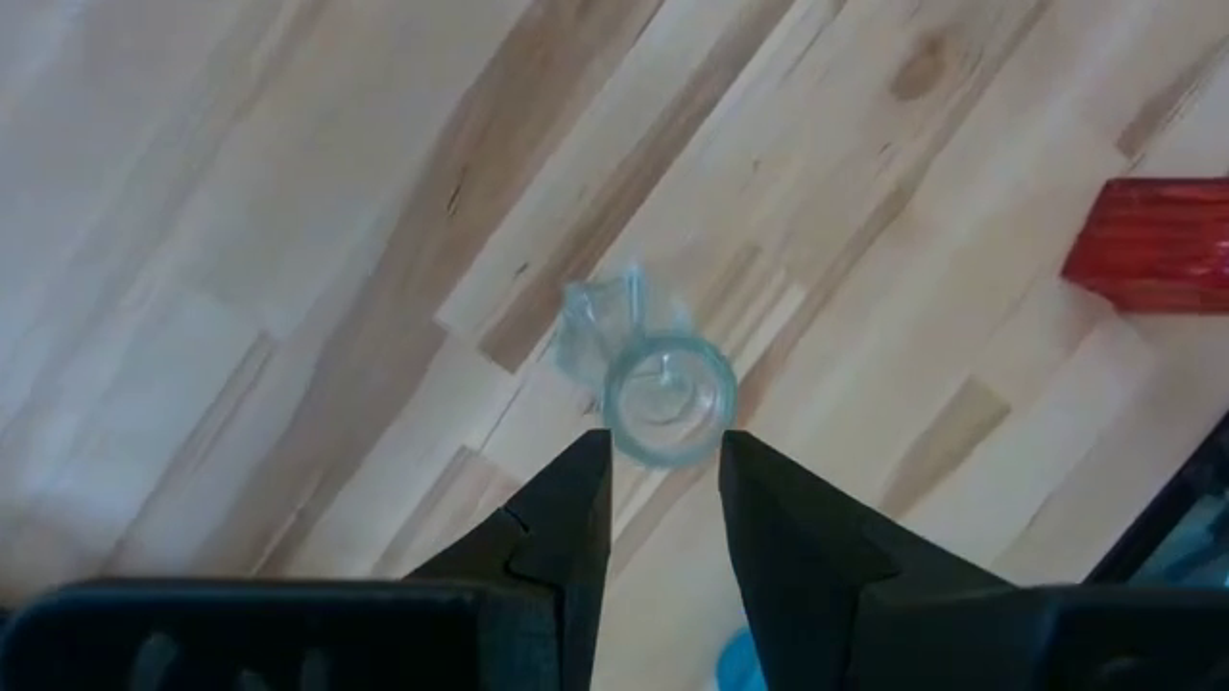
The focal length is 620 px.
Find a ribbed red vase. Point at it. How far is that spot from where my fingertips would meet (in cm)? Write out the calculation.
Where the fingertips would meet: pixel (676, 460), depth ≈ 11.0 cm
Ribbed red vase: pixel (1149, 252), depth ≈ 27.0 cm
Ahead = object depth - fingertip depth = 27.0 - 11.0 = 16.0 cm
Right of the fingertips ≈ 22.3 cm
Down from the fingertips ≈ -6.2 cm
Total distance = sqrt(ahead^2 + right^2 + down^2) = sqrt(16.0^2 + 22.3^2 + (-6.2)^2) = 28.1 cm
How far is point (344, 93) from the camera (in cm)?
25.7
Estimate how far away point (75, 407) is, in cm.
26.8
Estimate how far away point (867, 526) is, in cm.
7.0
